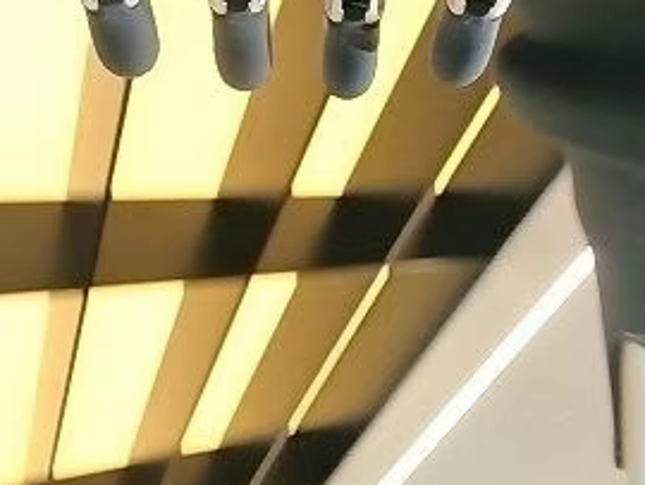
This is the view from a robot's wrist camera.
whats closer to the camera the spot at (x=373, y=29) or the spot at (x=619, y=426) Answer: Pretty sure it's the spot at (x=619, y=426).
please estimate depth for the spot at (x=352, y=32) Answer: Somewhere near 0.175 meters.
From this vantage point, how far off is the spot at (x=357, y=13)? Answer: About 0.170 meters.
